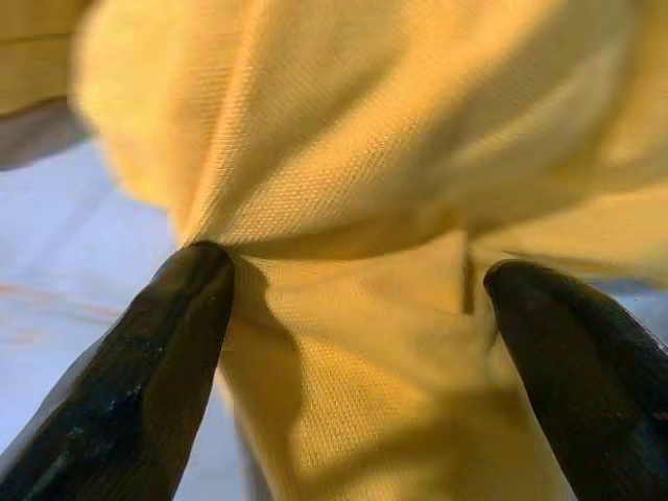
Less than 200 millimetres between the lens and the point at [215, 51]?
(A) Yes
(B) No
(A) Yes
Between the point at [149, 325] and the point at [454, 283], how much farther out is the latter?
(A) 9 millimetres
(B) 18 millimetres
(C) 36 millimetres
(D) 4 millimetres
(C) 36 millimetres
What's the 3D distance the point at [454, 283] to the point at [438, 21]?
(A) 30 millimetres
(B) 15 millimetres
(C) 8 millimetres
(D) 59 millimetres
(D) 59 millimetres
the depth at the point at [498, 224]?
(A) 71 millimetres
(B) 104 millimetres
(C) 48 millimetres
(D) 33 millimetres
(B) 104 millimetres
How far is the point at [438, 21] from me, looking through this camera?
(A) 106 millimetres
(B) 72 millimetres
(B) 72 millimetres
